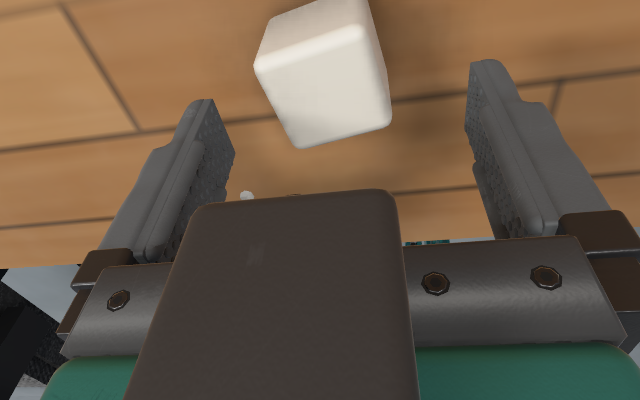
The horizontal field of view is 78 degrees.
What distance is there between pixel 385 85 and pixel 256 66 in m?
0.051

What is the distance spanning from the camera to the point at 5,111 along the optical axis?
0.220 meters

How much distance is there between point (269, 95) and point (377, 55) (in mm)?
44

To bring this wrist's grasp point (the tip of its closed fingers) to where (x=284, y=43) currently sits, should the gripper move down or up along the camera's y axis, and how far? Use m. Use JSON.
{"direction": "up", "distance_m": 0.023}

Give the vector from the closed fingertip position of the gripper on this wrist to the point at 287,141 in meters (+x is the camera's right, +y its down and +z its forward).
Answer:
(-0.026, 0.001, 0.070)

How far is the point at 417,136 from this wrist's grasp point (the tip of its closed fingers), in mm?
78

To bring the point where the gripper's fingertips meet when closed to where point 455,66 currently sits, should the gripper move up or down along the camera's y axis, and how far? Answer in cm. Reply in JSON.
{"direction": "up", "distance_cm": 2.9}

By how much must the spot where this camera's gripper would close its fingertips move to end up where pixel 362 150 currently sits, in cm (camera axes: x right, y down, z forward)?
(1.7, 0.6, 7.2)

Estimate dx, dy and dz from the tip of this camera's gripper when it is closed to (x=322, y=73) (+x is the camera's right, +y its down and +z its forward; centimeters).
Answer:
(-0.7, -1.2, -1.0)

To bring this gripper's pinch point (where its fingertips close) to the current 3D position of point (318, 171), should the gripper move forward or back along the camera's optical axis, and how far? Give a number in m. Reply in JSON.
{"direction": "forward", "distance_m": 0.085}

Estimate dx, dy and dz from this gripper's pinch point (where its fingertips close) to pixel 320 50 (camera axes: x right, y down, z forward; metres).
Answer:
(-0.008, -0.018, -0.016)

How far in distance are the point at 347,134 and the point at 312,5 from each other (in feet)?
0.180

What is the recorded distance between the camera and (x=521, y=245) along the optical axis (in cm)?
7.0

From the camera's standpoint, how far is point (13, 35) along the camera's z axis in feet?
0.615

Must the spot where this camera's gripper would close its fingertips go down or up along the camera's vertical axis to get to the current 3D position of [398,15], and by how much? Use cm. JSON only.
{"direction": "up", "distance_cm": 4.6}

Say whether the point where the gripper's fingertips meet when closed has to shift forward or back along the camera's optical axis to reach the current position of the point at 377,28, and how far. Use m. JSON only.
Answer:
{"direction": "forward", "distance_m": 0.021}

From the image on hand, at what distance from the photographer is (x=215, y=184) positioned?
5.81 inches

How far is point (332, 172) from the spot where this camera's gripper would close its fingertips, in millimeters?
87

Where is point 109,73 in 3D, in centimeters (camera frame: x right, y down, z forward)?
(-10.7, -6.4, 19.9)

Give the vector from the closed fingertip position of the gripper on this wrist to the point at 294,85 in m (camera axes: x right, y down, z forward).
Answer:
(-0.017, -0.009, -0.006)
